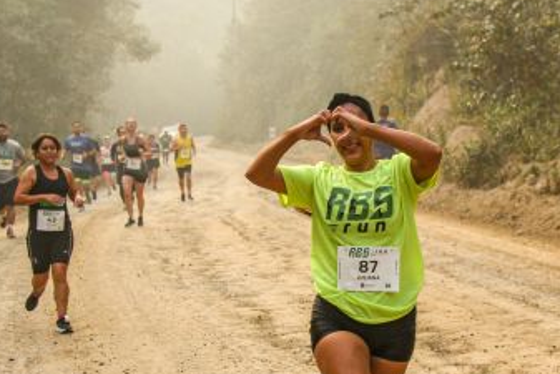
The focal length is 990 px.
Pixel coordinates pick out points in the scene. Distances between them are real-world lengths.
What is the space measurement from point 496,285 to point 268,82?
5221 cm

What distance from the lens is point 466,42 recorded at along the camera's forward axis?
22.7 meters

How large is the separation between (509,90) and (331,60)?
104ft

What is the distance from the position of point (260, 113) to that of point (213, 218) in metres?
44.0

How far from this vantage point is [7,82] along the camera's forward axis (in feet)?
105

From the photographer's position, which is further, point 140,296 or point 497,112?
point 497,112

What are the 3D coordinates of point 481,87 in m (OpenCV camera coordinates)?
(4.23, -2.11, 20.76)

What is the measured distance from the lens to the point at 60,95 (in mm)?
35917

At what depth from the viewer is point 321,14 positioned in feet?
193

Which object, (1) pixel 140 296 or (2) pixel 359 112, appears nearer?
(2) pixel 359 112

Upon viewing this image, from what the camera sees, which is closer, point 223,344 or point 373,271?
point 373,271

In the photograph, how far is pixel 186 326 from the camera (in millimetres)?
9271

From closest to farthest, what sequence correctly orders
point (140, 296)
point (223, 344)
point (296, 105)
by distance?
point (223, 344)
point (140, 296)
point (296, 105)

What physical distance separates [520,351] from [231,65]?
216 ft

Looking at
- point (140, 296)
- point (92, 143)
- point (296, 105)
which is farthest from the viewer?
point (296, 105)

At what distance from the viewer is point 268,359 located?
7.85 metres

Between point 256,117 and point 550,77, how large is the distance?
4393 centimetres

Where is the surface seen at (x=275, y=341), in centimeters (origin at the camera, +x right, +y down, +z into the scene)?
(-4, 132, 842)

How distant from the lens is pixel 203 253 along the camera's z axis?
13826mm

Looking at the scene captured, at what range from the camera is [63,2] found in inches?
1592

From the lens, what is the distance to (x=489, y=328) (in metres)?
8.39

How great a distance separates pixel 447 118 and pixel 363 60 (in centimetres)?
1921

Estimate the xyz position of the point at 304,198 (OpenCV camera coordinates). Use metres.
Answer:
(0.11, 0.05, 4.54)
